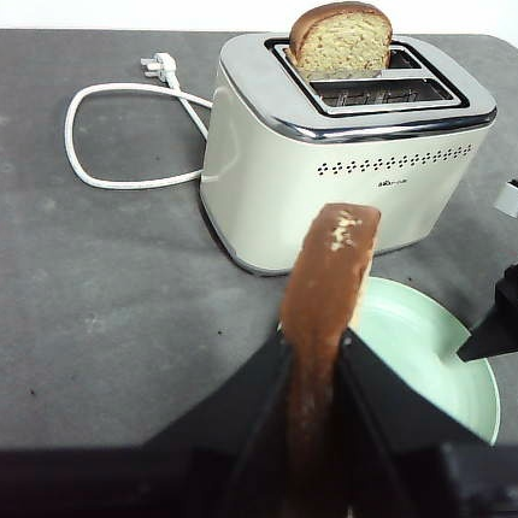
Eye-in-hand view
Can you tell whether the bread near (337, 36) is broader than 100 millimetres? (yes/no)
No.

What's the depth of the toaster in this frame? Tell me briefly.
Its depth is about 440 millimetres.

